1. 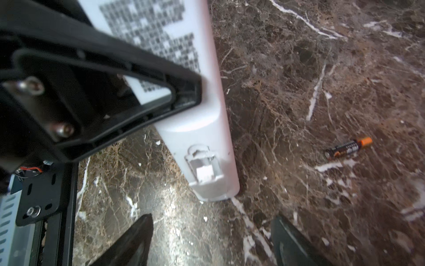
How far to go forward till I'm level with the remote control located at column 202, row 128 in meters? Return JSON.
{"answer_m": 0.026}
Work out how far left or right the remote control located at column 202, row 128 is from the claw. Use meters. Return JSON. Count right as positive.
{"right_m": -0.004}
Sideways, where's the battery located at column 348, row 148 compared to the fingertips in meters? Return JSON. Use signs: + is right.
{"right_m": 0.141}
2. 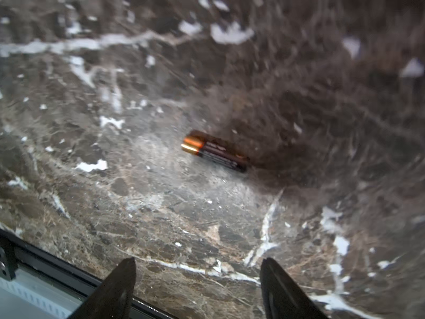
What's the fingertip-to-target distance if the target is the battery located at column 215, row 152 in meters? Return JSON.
{"answer_m": 0.062}
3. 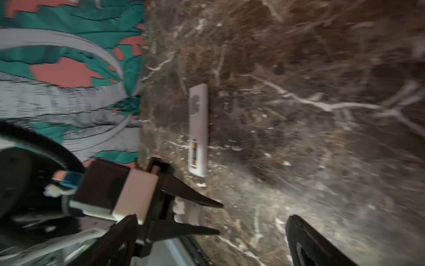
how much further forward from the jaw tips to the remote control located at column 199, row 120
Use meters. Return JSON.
{"answer_m": 0.235}
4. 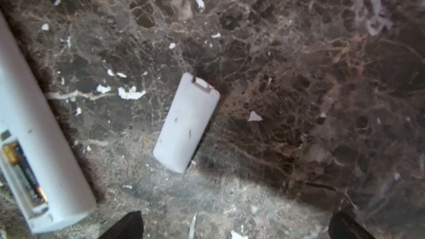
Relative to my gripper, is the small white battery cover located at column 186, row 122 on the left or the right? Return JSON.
{"answer": "left"}
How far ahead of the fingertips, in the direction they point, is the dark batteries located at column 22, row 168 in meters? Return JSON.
{"answer_m": 0.044}
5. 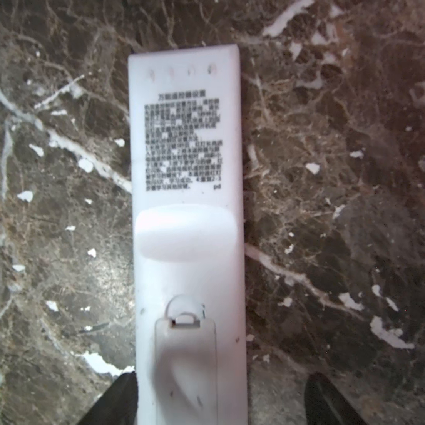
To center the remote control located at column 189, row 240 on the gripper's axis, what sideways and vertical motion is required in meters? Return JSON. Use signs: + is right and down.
{"right_m": -0.011, "down_m": -0.039}
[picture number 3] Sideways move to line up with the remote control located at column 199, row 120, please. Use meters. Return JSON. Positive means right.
{"right_m": -0.020}
